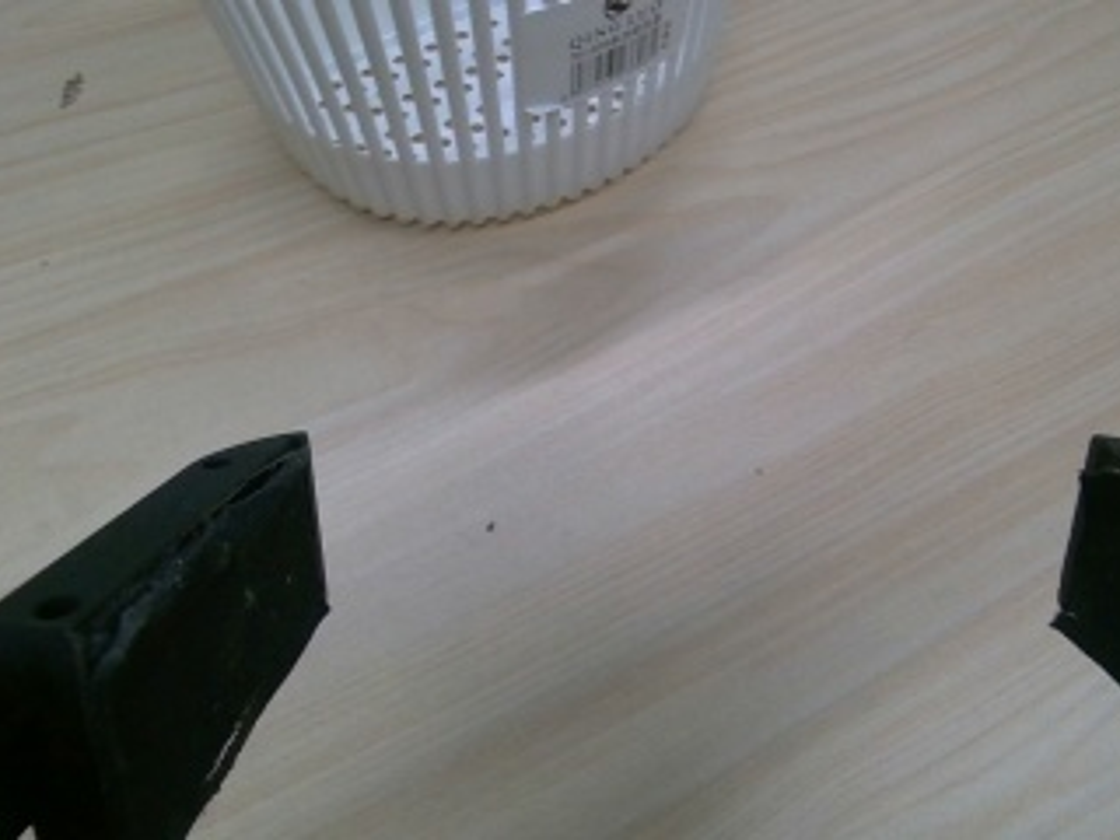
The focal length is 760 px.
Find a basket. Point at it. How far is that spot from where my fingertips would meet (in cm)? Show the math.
Where the fingertips would meet: pixel (687, 470), depth: about 11.4 cm
Basket: pixel (463, 106), depth: about 18.7 cm
Forward = object depth - fingertip depth = 18.7 - 11.4 = 7.3 cm
Right of the fingertips: about -4.9 cm
Down from the fingertips: about -8.5 cm
Distance = sqrt(forward^2 + right^2 + down^2) = sqrt(7.3^2 + (-4.9)^2 + (-8.5)^2) = 12.2 cm
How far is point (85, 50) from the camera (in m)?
0.26
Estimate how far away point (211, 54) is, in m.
0.26
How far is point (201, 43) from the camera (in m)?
0.26
